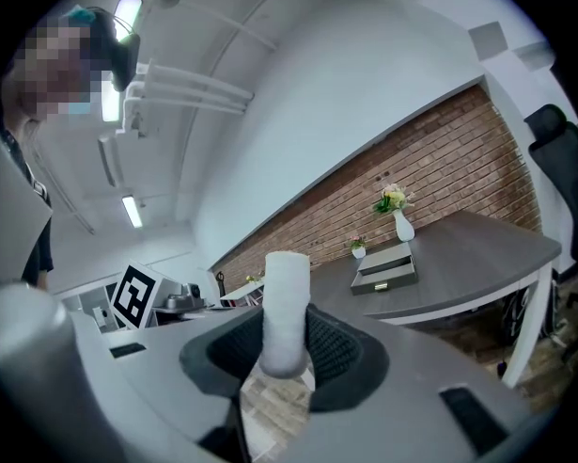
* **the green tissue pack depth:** not visible
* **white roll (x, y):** <286, 308>
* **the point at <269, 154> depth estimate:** 1318 millimeters
